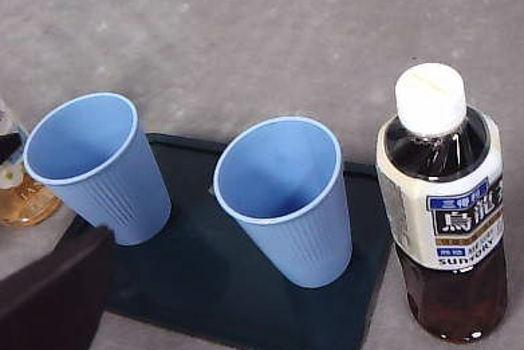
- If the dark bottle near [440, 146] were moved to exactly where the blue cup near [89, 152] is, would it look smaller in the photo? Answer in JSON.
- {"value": "yes"}
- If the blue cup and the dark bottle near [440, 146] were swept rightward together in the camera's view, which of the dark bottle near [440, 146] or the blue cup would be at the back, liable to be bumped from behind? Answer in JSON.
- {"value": "the blue cup"}
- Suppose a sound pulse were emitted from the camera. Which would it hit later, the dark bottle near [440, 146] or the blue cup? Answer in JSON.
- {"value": "the blue cup"}
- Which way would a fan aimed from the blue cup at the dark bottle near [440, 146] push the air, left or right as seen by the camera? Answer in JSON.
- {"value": "right"}
